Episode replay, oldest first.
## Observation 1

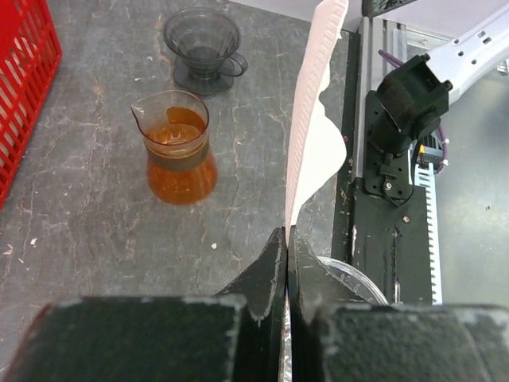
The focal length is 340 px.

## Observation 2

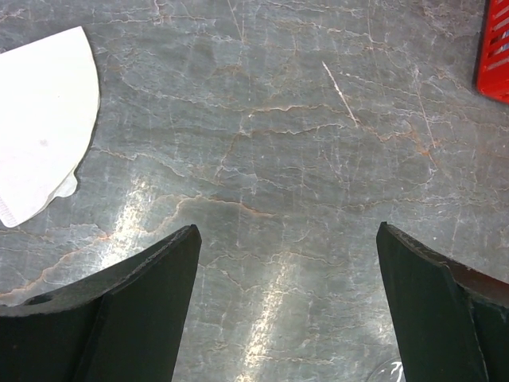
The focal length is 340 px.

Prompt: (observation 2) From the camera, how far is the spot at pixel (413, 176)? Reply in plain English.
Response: In camera coordinates, the spot at pixel (413, 176) has a depth of 327 millimeters.

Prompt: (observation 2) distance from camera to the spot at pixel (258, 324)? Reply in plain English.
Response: The distance from the camera to the spot at pixel (258, 324) is 299 millimeters.

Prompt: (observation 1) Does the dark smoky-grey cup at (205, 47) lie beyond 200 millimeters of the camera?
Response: yep

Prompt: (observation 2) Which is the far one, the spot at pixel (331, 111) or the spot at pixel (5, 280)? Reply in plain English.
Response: Depth comparison of the spot at pixel (331, 111) and the spot at pixel (5, 280): the farther is the spot at pixel (331, 111).

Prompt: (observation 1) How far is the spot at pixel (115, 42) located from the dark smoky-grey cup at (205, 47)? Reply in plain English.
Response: As the crow flies, the spot at pixel (115, 42) to the dark smoky-grey cup at (205, 47) is 149 millimeters.

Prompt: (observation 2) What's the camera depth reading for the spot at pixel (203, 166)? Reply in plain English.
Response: Along the camera's viewing axis, the spot at pixel (203, 166) is 295 millimeters out.

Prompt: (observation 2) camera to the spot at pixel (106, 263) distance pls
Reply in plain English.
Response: The spot at pixel (106, 263) lies at roughly 281 millimeters from the camera.

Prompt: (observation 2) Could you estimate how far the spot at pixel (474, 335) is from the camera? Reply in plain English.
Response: The spot at pixel (474, 335) sits 67 millimeters from the camera.

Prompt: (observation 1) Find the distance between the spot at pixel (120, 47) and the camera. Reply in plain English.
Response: The photo places the spot at pixel (120, 47) at a depth of 564 millimeters.

